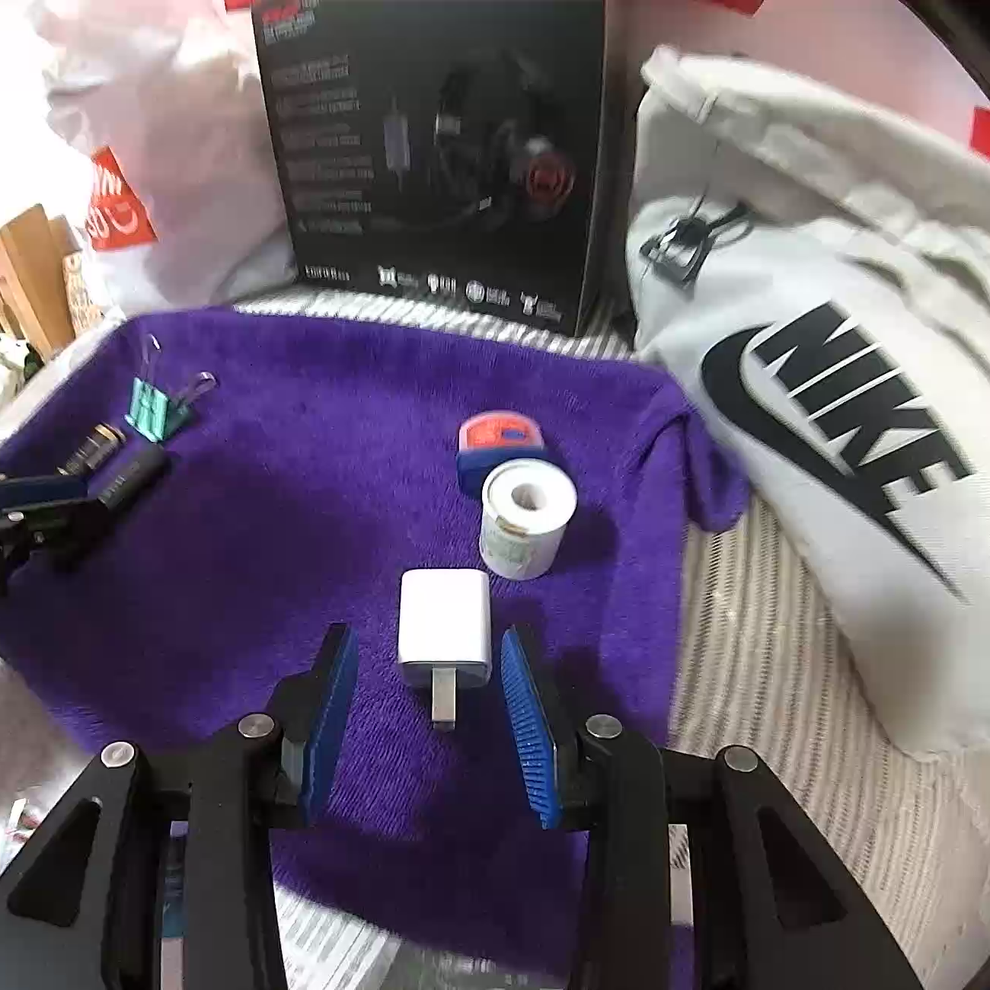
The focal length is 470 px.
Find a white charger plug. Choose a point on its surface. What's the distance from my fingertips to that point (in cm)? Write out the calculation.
Where the fingertips would meet: at (433, 647), depth ≈ 12.9 cm
White charger plug: at (442, 606), depth ≈ 12.9 cm
Ahead = object depth - fingertip depth = 12.9 - 12.9 = 0.0 cm
Right of the fingertips ≈ 0.3 cm
Down from the fingertips ≈ -1.2 cm
Distance = sqrt(ahead^2 + right^2 + down^2) = sqrt(0.0^2 + 0.3^2 + (-1.2)^2) = 1.2 cm
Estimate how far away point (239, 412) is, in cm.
22.7
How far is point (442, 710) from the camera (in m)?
0.118
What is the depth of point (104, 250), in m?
0.248
